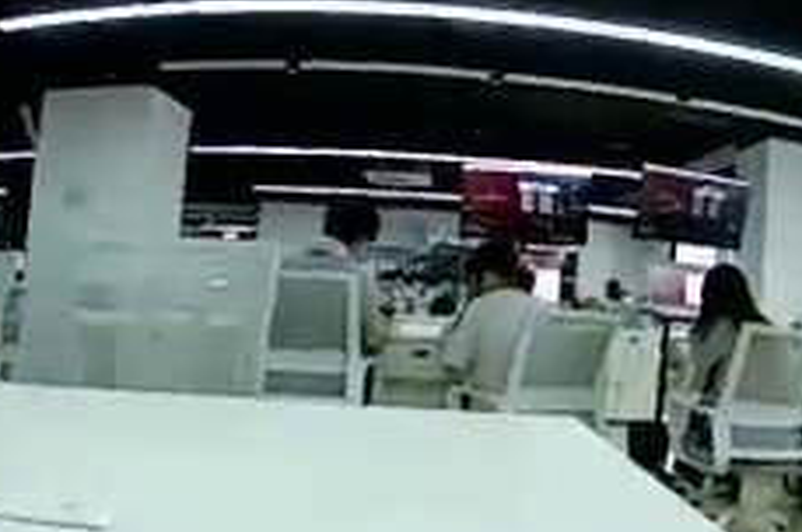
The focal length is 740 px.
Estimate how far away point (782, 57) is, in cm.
392.9
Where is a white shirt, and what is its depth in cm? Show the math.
Pixel: (481, 344)
Edges: (465, 384), (504, 287)
Span in pixels = sqrt((504 - 465)^2 + (384 - 287)^2) = 105 px
Actual span ≈ 39.8 cm
Distance from the camera = focal length * actual span / span in pixels = 740 * 39.8 / 105 = 280.5 cm
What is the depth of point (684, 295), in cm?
363.1
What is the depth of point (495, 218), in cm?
344.7
